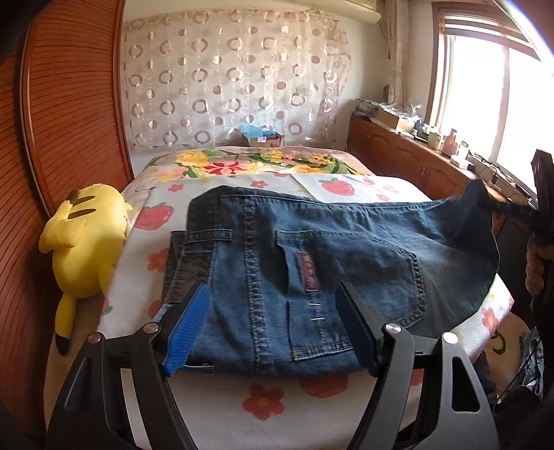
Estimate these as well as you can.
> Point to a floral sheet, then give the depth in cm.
(262, 397), 14.2 centimeters
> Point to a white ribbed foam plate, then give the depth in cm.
This photo doesn't show any white ribbed foam plate.
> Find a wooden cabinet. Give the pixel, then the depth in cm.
(415, 162), 133.4 centimeters
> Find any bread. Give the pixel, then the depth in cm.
I can't find the bread in this picture.
